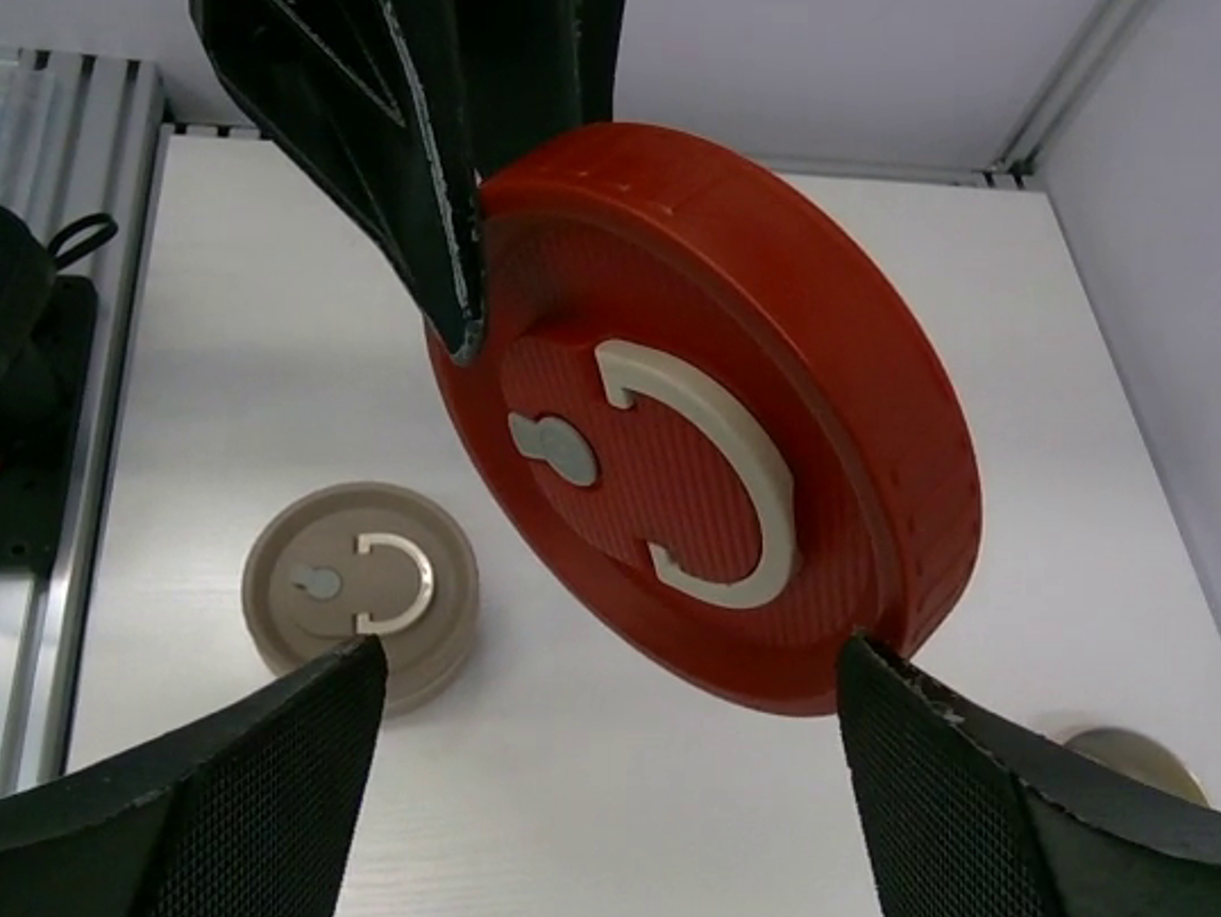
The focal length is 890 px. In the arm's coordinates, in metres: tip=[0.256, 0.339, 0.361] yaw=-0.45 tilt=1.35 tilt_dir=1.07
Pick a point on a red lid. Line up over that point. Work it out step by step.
Red lid: at (704, 407)
Going straight down, the gripper lands at: (472, 882)
Gap right in the image ≈ 0.010 m
Gap up in the image ≈ 0.032 m
Image right, in the arm's axes = (cos(yaw), sin(yaw)) = (cos(-0.45), sin(-0.45)) = (0.900, -0.435)
Image up, in the arm's axes = (-sin(yaw), cos(yaw)) = (0.435, 0.900)
Move = gap right * image right + gap up * image up = 0.010 * (0.900, -0.435) + 0.032 * (0.435, 0.900) = (0.023, 0.024) m
New position = tip + move = (0.256, 0.339) + (0.023, 0.024) = (0.279, 0.363) m
Length of the move = sqrt(0.023^2 + 0.024^2) = 0.033 m
Lined up before moving (within 0.02 m)? 0.033 >= 0.02, so no
